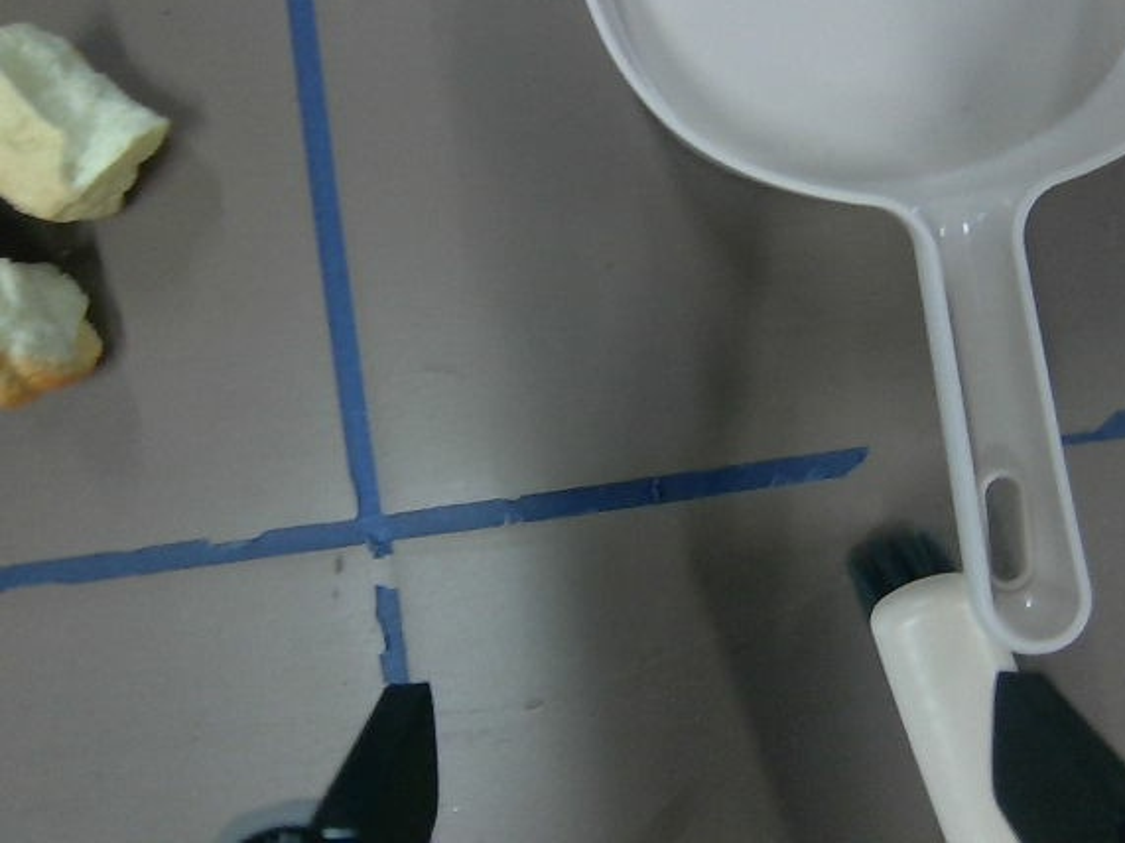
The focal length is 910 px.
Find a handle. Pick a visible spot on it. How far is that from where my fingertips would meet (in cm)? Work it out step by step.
Where the fingertips would meet: pixel (706, 701), depth ≈ 16.0 cm
Handle: pixel (1009, 477), depth ≈ 26.0 cm
Forward = object depth - fingertip depth = 26.0 - 16.0 = 10.0 cm
Right of the fingertips ≈ 9.4 cm
Down from the fingertips ≈ -2.8 cm
Distance = sqrt(forward^2 + right^2 + down^2) = sqrt(10.0^2 + 9.4^2 + (-2.8)^2) = 14.0 cm
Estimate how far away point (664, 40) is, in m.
0.327
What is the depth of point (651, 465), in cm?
33.6
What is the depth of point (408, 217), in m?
0.335
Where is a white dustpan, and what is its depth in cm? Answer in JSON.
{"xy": [930, 60], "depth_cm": 32.6}
